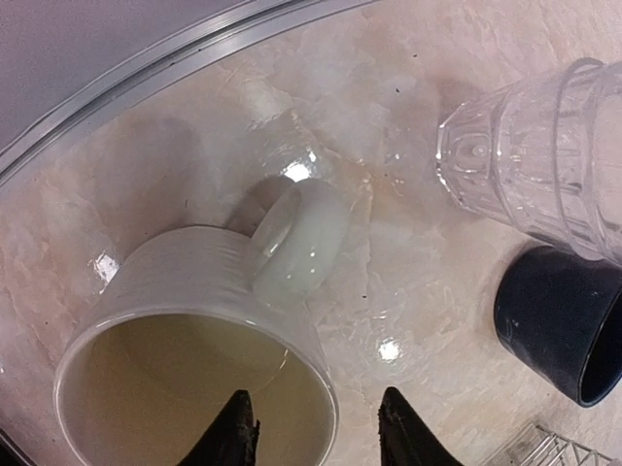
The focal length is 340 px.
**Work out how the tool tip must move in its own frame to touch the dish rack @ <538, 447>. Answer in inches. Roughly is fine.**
right by 10; down by 10; forward by 3

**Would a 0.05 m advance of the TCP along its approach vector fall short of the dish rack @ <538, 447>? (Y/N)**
Y

